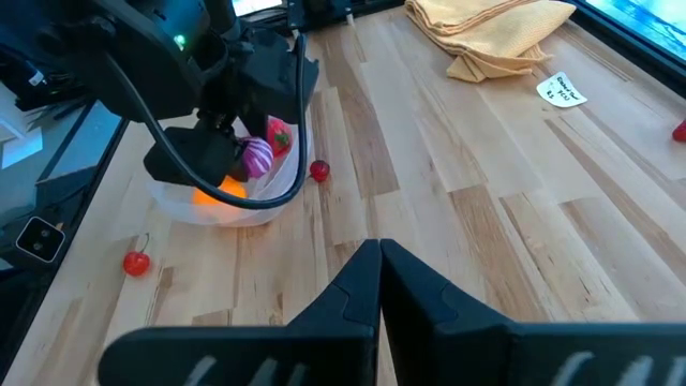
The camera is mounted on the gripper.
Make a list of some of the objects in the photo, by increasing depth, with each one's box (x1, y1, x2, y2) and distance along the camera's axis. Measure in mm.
purple striped ball: [241, 137, 273, 178], 273 mm
translucent plastic bowl: [147, 121, 312, 227], 356 mm
red cherry: [123, 251, 150, 277], 361 mm
red object: [310, 160, 330, 182], 398 mm
white paper tag: [536, 72, 587, 107], 426 mm
yellow cloth: [405, 0, 576, 83], 506 mm

